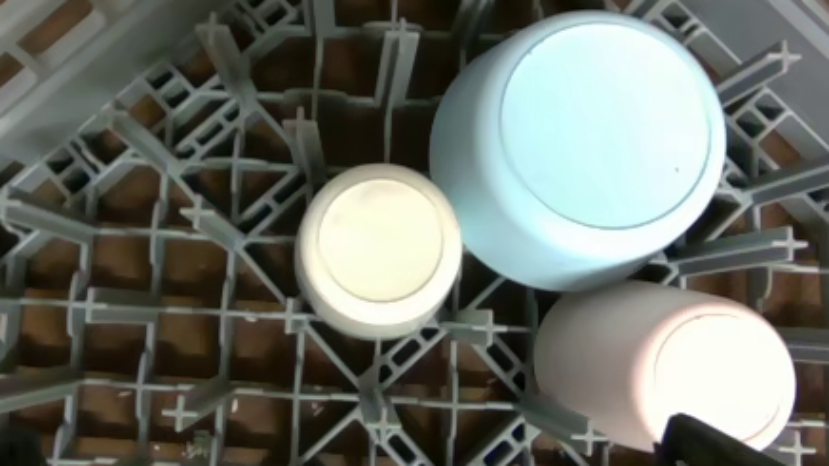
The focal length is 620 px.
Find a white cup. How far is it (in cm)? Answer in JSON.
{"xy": [655, 352], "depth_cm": 22.0}
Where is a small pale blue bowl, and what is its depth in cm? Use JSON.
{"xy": [578, 124], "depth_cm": 23.2}
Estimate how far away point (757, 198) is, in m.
0.306
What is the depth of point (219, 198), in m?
0.322
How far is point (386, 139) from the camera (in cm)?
32.0
